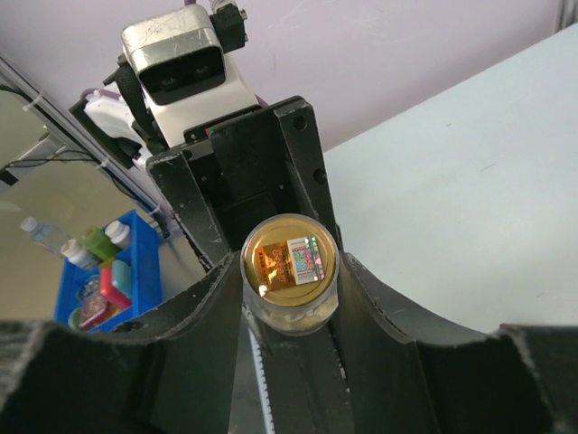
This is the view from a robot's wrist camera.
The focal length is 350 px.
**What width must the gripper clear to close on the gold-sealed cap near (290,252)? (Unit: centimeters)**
Close to 4 centimeters.

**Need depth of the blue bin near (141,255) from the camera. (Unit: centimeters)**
73 centimeters from the camera.

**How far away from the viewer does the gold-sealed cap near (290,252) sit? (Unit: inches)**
Approximately 6 inches.

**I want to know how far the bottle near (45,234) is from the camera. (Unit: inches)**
Around 32 inches.

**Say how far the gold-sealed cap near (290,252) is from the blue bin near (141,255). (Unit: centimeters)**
~67 centimeters

